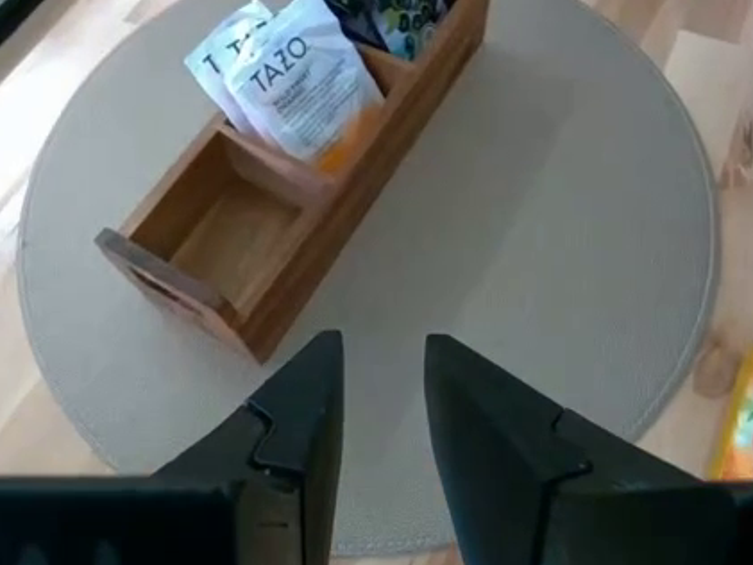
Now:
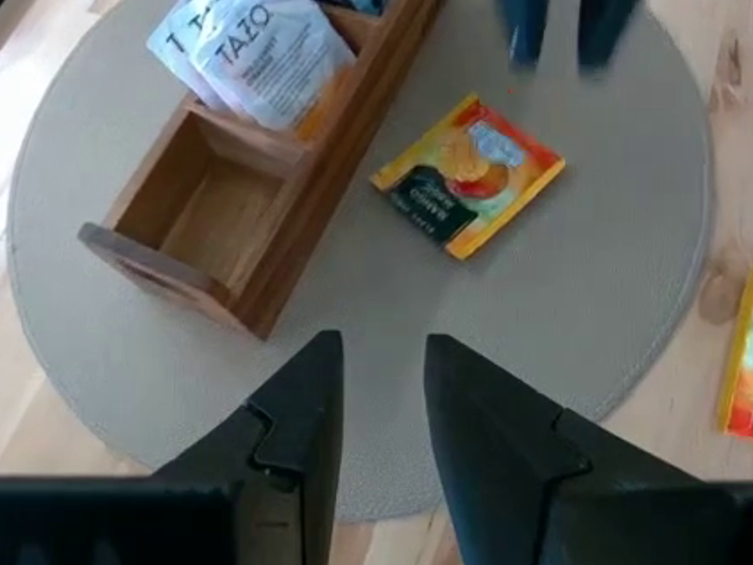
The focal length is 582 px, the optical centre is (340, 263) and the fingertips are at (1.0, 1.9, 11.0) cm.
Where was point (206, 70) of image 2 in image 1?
[239, 94]
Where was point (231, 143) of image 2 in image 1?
[255, 167]
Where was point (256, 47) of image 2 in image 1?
[290, 77]
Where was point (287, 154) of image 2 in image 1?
[307, 184]
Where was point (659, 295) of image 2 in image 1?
[653, 361]
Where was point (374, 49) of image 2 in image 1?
[402, 92]
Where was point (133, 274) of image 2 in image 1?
[143, 284]
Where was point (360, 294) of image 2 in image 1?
[364, 326]
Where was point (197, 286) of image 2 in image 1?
[206, 304]
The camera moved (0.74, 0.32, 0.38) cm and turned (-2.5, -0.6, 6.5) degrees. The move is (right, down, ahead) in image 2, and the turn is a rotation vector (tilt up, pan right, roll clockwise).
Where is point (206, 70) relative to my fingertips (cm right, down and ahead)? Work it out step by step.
Same point in image 1: (239, 94)
Lens distortion: small
Without the rotation = (239, 94) rotated by (2.5, 0.6, -6.5) degrees = (224, 79)
Disparity in x = 224 − 206 = 18 px
Pixels from centre = 224 − 340 = -116 px
Depth = (focal length × move right − pixels from centre × move ahead) / disparity = (582 × 0.74 − (-116) × 0.38) / 18 = (430.68 − (-44.08)) / 18 = 474.76 / 18 = 26.4 cm
Right of the camera = (x − centre x) × depth / focal length = (206 − 340) × 26.4 / 582 = -6.1 cm
Down from the camera = (y − centre y) × depth / focal length = (70 − 263) × 26.4 / 582 = -8.8 cm
From the fingertips = (right, down, depth) − fingertips = (-6.1, -8.8, 26.4) − (1.0, 1.9, 11.0) = (-7.1, -10.7, 15.4) cm
If I closed now, would that point be between the fingertips? no
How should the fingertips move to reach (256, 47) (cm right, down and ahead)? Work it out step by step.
Same point in image 1: (290, 77)
Lens distortion: small
Without the rotation = (290, 77) rotated by (2.5, 0.6, -6.5) degrees = (273, 56)
Disparity in x = 273 − 256 = 17 px
Pixels from centre = 273 − 340 = -67 px
Depth = (focal length × move right − pixels from centre × move ahead) / disparity = (582 × 0.74 − (-67) × 0.38) / 17 = (430.68 − (-25.46)) / 17 = 456.14 / 17 = 26.8 cm
Right of the camera = (x − centre x) × depth / focal length = (256 − 340) × 26.8 / 582 = -3.9 cm
Down from the camera = (y − centre y) × depth / focal length = (47 − 263) × 26.8 / 582 = -9.9 cm
From the fingertips = (right, down, depth) − fingertips = (-3.9, -9.9, 26.8) − (1.0, 1.9, 11.0) = (-4.9, -11.8, 15.8) cm
If I closed now, would that point be between the fingertips? no
